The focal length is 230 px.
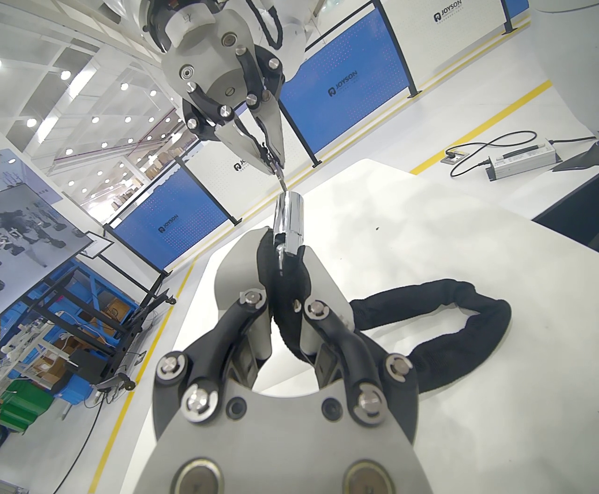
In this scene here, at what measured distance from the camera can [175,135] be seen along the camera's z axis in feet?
15.97

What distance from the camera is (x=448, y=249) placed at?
270 mm

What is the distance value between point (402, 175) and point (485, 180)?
3.286 ft

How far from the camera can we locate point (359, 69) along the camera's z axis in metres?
2.51

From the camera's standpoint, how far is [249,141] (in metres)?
0.16

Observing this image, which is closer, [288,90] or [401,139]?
[401,139]

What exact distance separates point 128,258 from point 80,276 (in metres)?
0.88

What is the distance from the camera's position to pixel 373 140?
239.9 centimetres

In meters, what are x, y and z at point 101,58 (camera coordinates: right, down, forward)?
(-2.891, -3.017, 3.169)

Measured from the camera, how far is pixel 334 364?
7.6 cm

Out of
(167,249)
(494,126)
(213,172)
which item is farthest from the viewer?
(167,249)

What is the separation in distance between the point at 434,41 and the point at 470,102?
1.51 m

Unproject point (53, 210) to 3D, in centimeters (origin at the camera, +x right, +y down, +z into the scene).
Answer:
(-240.8, -42.0, 215.6)

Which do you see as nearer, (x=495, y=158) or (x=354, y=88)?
(x=495, y=158)

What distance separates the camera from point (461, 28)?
7.774 feet

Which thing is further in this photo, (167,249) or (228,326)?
(167,249)

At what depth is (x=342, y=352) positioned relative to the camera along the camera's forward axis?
0.241 ft

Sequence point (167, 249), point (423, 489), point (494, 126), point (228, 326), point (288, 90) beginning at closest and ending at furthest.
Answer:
1. point (423, 489)
2. point (228, 326)
3. point (494, 126)
4. point (288, 90)
5. point (167, 249)

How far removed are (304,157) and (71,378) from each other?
3.62m

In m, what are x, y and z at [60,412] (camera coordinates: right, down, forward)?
(-2.587, 1.845, 2.274)

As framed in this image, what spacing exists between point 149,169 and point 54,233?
3.45 meters

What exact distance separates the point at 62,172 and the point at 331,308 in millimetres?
5409

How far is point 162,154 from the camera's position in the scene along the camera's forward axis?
16.103 ft
